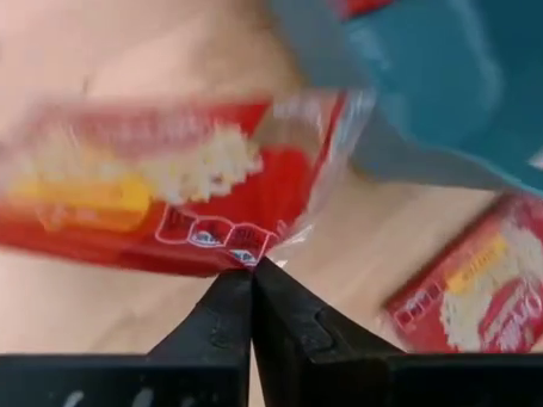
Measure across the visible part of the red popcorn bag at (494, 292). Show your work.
Physical span ≈ 9.7 cm
Edge pixels: (451, 245), (537, 339)
Span in the image = √((537 − 451)² + (339 − 245)²) = 127 px
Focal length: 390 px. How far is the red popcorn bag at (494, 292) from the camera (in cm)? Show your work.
Distance = focal length × physical span ÷ span in the image = 390 × 9.7 ÷ 127 = 29.8 cm
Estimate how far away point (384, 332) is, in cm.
27.4
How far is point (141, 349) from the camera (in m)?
0.233
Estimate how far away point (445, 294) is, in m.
0.274
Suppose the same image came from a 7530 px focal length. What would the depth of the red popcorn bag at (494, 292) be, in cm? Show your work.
Distance = focal length × physical span ÷ span in the image = 7530 × 9.7 ÷ 127 = 575.1 cm
